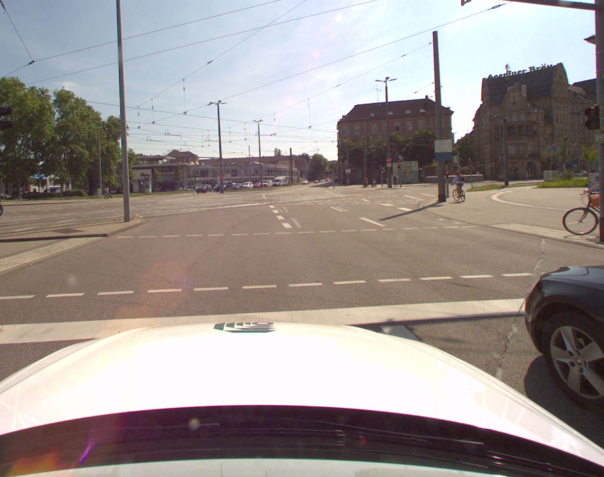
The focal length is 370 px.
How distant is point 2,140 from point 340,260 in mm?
62583

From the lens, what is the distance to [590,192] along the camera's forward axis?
10.6m

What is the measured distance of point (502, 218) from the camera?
14.9 m

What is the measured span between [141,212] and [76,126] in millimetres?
49014

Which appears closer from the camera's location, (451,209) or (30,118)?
(451,209)

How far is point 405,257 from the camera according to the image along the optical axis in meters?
7.89

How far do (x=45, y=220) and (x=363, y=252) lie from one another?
16176 millimetres

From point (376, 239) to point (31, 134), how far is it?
2508 inches

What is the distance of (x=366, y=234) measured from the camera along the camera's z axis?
37.3 ft

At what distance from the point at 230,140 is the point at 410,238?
27.3 m

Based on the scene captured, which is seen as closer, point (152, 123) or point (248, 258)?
point (248, 258)

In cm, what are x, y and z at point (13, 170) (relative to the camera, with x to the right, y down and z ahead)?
(-5212, -1158, 5774)

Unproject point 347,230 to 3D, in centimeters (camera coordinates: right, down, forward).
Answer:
(136, -31, 1227)

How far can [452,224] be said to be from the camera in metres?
13.7

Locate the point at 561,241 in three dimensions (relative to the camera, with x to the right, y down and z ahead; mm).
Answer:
(6075, -21, 10135)

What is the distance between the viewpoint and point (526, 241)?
401 inches

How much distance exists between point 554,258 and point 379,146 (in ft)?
250

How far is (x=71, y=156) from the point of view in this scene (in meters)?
58.1

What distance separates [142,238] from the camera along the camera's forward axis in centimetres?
1009

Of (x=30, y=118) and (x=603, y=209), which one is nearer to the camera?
(x=603, y=209)

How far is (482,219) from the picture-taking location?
15.0 metres

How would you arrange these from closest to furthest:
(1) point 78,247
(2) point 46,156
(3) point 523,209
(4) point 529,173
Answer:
1. (1) point 78,247
2. (3) point 523,209
3. (2) point 46,156
4. (4) point 529,173

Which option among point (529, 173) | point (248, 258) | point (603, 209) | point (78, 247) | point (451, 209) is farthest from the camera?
point (529, 173)
